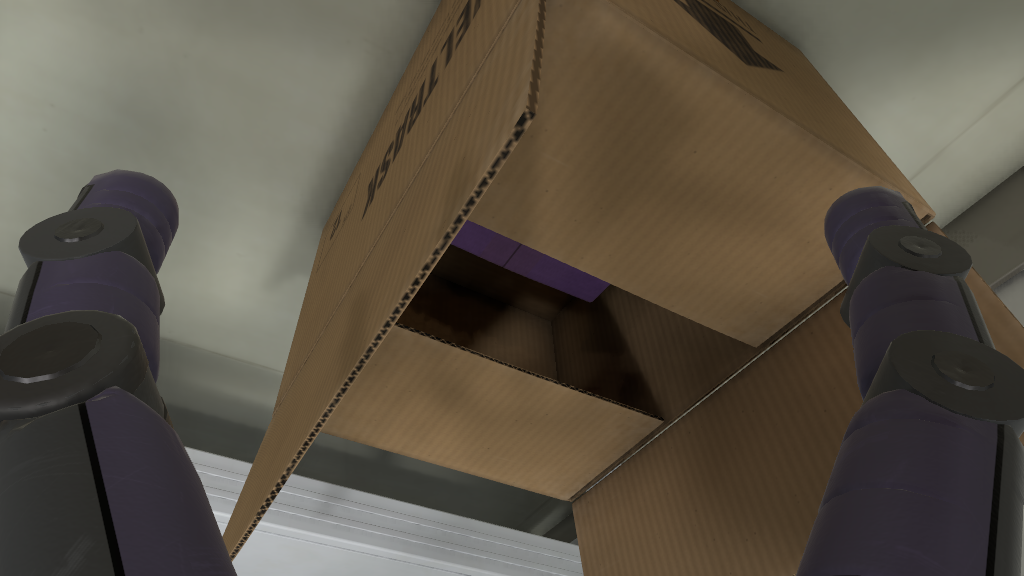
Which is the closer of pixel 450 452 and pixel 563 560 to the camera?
pixel 450 452

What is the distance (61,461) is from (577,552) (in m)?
0.807

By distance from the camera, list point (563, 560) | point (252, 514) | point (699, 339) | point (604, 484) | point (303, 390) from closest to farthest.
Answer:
point (252, 514), point (303, 390), point (699, 339), point (604, 484), point (563, 560)

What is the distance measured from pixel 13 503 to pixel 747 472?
443 millimetres

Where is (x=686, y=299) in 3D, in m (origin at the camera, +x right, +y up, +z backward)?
(0.113, -0.007, -0.427)

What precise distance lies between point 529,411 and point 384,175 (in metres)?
0.206

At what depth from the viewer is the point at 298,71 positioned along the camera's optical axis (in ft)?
1.804

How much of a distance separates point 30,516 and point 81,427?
1.1 cm

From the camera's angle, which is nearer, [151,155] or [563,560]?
[151,155]

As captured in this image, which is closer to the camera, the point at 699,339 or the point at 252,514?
the point at 252,514

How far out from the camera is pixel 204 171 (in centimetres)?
61.3

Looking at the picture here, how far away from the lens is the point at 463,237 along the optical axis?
0.556 m

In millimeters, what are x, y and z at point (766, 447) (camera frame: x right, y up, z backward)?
(168, -106, -437)

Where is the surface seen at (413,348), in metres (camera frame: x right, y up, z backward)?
(-0.067, -0.041, -0.449)

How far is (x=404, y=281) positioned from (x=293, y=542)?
1.722 ft

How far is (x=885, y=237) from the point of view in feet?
0.379

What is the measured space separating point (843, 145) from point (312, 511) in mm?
568

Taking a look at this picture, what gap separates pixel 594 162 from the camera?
0.353 m

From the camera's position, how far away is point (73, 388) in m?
0.078

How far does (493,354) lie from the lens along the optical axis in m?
0.672

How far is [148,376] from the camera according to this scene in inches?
3.50

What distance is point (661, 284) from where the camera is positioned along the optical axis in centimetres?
41.7

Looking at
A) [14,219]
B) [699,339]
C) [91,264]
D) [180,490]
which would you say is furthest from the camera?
[14,219]
